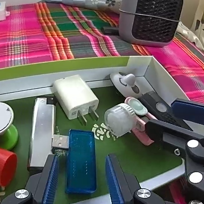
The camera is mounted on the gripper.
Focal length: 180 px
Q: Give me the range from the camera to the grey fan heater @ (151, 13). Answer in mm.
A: 245 mm
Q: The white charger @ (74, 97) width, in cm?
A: 3.4 cm
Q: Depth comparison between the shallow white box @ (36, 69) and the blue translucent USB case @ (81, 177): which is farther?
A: the shallow white box
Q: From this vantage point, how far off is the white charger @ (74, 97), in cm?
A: 16.9 cm
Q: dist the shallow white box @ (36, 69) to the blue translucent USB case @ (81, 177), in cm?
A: 11.6 cm
